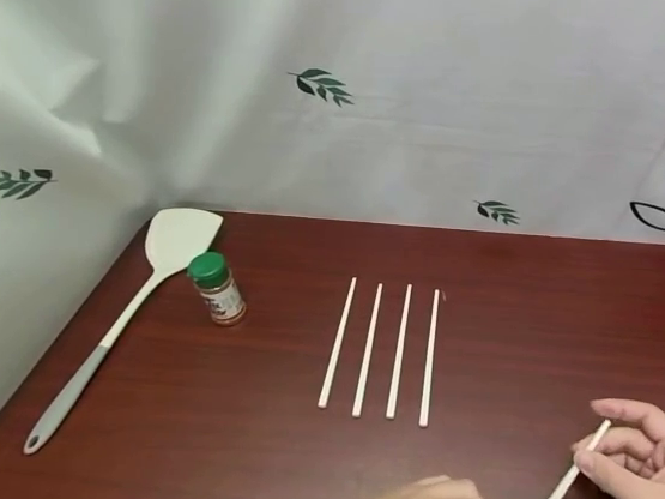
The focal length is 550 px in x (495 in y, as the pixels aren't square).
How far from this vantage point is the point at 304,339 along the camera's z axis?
63.0 cm

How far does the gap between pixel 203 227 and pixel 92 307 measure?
15.2 centimetres

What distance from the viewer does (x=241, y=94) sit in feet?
1.93

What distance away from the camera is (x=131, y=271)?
72.7cm

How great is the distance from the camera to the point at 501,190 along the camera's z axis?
2.081 feet

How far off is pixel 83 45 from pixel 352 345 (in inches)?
16.47

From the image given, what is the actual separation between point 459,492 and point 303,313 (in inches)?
10.96

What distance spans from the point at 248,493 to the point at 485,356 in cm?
25.7

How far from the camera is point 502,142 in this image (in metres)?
0.57

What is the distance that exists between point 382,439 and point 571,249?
366mm

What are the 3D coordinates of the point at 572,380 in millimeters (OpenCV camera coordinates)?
(241, 147, 546)

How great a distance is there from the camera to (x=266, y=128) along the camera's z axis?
2.041 feet

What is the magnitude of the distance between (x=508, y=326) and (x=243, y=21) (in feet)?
1.45

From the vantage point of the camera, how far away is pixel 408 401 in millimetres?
562

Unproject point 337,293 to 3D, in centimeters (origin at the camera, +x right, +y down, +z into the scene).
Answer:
(0.7, 5.6, 67.0)

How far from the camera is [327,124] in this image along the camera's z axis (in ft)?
1.96

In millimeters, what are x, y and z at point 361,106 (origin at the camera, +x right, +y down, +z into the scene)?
(29, -165, 567)

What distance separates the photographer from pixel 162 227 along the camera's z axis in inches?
29.24
